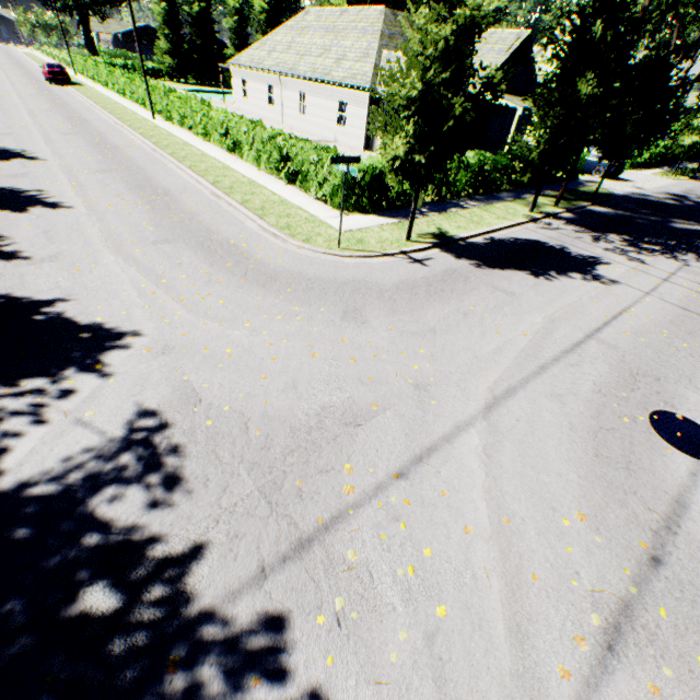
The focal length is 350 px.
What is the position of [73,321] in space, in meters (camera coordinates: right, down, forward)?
(-5.37, -0.56, 6.81)

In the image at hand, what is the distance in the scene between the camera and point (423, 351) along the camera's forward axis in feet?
23.5

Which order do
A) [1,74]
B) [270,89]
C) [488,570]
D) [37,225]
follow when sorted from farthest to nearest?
[1,74] → [270,89] → [37,225] → [488,570]

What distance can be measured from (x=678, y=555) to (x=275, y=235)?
11232 millimetres

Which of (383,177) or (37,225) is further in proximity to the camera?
(383,177)

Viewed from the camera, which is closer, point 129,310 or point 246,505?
point 246,505

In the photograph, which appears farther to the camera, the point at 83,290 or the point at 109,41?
the point at 109,41

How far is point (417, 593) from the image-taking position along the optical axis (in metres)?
3.83

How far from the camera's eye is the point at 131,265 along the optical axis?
8719 millimetres

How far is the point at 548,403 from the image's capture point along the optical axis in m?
6.37

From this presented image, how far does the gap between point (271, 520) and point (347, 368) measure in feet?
9.87

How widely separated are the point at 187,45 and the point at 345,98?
42.2 metres

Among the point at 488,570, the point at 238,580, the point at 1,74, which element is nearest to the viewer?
the point at 238,580

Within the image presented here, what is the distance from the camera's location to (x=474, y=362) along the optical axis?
707 centimetres

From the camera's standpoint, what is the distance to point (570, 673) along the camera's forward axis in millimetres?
3422

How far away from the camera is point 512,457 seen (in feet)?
17.5

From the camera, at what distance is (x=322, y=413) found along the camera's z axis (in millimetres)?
5648

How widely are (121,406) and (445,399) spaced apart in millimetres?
5243

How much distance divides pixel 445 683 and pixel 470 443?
2.93 metres

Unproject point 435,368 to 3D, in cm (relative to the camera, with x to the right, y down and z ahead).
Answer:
(167, 35, 682)

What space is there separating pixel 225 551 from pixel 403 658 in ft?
6.96

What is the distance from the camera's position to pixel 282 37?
98.2 ft

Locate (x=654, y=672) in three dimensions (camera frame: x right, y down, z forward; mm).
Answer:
(3044, 3219, 3498)
